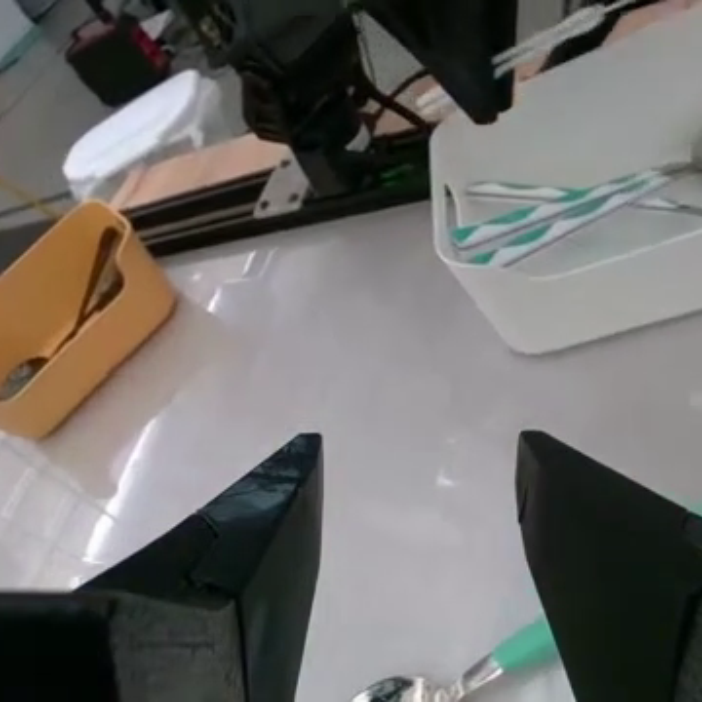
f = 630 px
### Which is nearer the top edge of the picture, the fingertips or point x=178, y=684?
The fingertips are nearer the top of the picture than point x=178, y=684.

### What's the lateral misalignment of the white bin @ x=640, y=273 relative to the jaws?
I'd say 12.1 cm right.

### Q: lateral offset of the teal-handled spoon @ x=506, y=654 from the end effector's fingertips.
For the teal-handled spoon @ x=506, y=654: 5.3 cm right.

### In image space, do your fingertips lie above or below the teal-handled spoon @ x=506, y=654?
The fingertips appear above the teal-handled spoon @ x=506, y=654 in the 2D image.

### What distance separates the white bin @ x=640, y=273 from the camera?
Its depth is about 28.7 cm.

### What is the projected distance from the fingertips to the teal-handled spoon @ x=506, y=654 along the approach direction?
About 10.5 cm along the axis.

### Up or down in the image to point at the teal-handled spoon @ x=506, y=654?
The gripper should go down.

